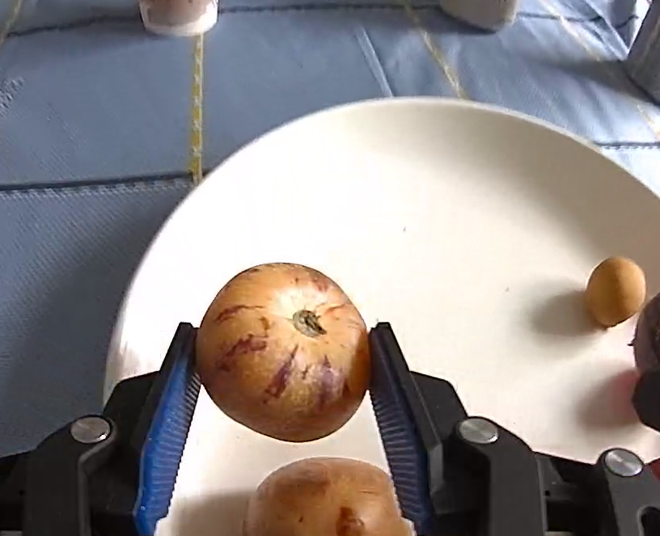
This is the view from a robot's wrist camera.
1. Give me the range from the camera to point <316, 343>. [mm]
The camera is 107mm from point <316, 343>.
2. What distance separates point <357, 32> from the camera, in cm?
That's 31.3cm.
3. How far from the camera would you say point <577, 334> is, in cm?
It's about 19.2cm away.
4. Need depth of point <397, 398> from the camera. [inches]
It's 3.8in away.
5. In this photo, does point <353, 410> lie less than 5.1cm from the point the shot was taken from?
No.
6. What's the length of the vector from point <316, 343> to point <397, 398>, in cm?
Just about 2.2cm.
